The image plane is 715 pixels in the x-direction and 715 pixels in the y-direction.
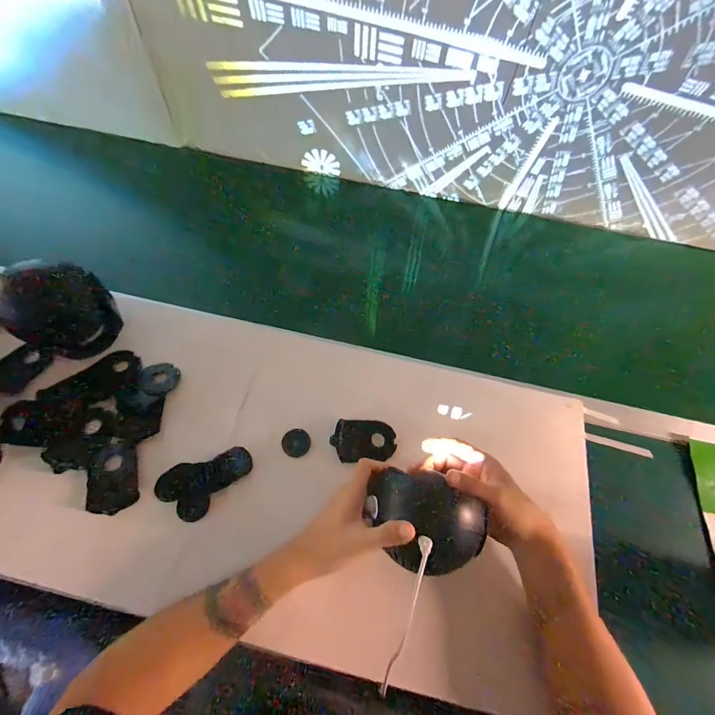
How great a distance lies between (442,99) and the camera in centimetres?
64.0

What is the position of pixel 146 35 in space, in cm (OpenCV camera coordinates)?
(-39.3, -59.8, 67.3)

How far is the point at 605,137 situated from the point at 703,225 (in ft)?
0.997

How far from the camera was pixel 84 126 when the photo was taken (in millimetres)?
702

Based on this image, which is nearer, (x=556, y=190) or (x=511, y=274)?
(x=556, y=190)

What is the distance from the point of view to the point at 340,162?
0.778m

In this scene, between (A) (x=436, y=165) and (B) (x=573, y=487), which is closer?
(B) (x=573, y=487)

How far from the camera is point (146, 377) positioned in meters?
0.533

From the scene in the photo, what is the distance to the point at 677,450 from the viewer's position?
54.0 cm

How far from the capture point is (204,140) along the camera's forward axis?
2.696 feet

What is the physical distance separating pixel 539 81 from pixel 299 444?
2.248 feet

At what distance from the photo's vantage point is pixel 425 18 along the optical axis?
556 mm

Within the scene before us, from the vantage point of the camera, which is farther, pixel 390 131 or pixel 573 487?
pixel 390 131

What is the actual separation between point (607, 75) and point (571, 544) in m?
0.703

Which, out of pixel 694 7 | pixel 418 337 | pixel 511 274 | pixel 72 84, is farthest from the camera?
pixel 418 337

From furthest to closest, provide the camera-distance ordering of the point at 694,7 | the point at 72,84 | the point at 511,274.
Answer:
the point at 511,274 > the point at 72,84 > the point at 694,7

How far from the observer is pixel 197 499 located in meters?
0.446

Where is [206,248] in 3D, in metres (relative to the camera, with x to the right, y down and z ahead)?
(-0.380, -0.275, 0.910)

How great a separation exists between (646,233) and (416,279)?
1.615 feet

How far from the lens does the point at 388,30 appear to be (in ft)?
1.898

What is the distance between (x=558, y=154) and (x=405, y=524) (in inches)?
27.94

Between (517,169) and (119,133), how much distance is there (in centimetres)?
80.7

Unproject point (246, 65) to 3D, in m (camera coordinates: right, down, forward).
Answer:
(-0.207, -0.541, 0.671)
